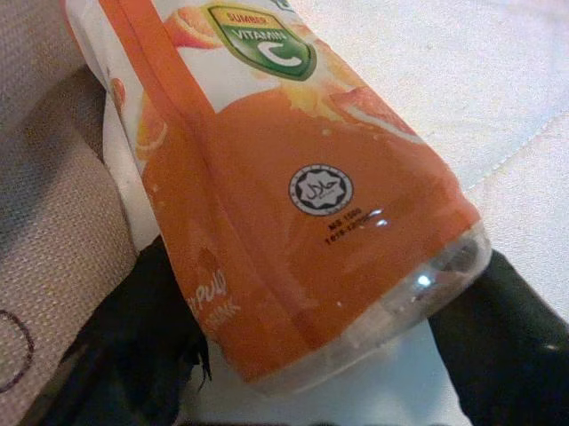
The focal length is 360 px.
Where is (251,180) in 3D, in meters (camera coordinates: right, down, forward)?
(-0.006, -0.006, 0.064)

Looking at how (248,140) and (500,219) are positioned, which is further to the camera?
(500,219)

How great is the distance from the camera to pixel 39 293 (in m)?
0.076

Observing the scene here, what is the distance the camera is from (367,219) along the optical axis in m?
0.060

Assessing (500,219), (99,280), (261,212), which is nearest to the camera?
(261,212)

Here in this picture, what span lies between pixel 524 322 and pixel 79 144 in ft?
0.374

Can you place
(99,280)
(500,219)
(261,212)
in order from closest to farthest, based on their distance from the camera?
(261,212)
(99,280)
(500,219)

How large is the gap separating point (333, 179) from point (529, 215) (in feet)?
0.254

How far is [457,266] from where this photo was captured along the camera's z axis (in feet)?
0.207

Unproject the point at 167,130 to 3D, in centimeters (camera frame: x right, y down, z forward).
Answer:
(-2.4, -1.8, 7.5)

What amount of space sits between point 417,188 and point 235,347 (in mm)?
42

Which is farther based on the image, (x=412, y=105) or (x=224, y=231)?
(x=412, y=105)

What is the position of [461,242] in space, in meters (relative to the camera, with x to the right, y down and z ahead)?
(0.030, 0.004, 0.061)

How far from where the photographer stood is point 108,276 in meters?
0.088

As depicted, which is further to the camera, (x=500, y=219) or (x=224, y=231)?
(x=500, y=219)

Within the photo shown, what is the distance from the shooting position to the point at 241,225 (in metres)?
0.063

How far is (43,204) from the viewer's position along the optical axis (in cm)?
8.7

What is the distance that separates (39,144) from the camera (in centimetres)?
9.5

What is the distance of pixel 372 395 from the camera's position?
84 millimetres

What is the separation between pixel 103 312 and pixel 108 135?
2.67 inches

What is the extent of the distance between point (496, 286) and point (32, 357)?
8.8cm

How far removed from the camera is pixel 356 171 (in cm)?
6.4

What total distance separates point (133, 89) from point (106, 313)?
50 mm
